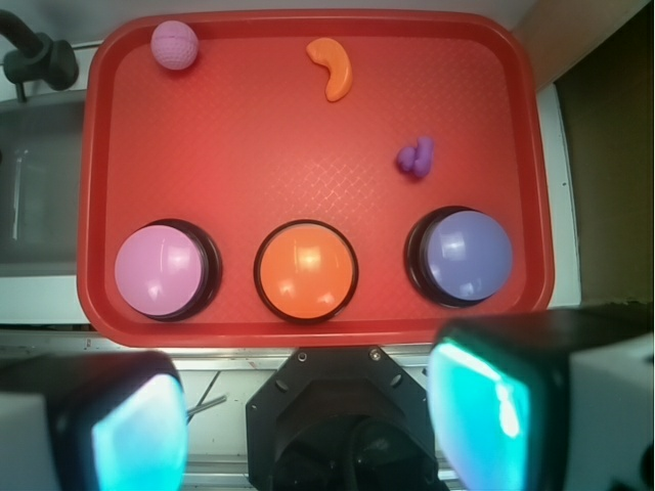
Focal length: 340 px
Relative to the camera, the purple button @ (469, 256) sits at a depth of 10 inches.
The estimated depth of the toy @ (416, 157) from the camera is 11 inches.
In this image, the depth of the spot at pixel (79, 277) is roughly 11 inches.
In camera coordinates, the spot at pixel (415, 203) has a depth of 12 inches.
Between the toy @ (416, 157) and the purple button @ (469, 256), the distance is 4 inches.
